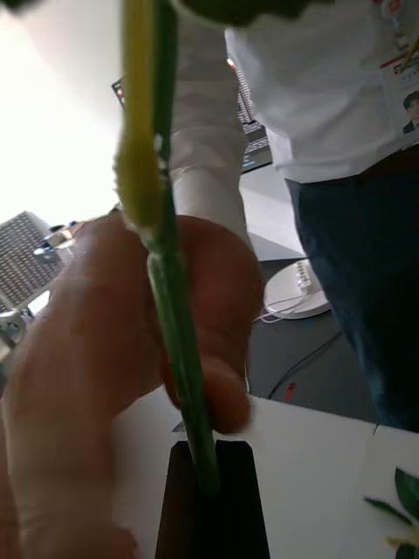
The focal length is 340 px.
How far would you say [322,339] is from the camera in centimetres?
167.0

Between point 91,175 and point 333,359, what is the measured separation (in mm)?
2535

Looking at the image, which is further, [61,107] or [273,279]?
[61,107]

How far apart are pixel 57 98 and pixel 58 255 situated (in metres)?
1.278

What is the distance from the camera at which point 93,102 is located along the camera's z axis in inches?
97.46

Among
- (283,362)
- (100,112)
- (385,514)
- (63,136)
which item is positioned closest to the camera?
(385,514)

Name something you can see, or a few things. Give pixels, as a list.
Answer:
- flower (180, 332)

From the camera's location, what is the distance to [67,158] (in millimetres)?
3071

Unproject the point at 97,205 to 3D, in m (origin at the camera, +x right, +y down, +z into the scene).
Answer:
(-1.031, -0.717, 3.273)

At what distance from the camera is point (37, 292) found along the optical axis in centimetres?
433.2

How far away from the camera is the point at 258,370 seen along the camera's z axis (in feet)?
5.554

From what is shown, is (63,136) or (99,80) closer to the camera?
(99,80)

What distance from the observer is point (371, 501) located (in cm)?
36.2

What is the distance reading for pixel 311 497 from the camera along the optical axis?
39.3 centimetres

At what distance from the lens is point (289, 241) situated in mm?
2296

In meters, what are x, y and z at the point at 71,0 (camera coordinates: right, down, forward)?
(-0.811, -1.698, 2.055)

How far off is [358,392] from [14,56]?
328.7 cm

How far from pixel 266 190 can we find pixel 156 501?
1927 mm
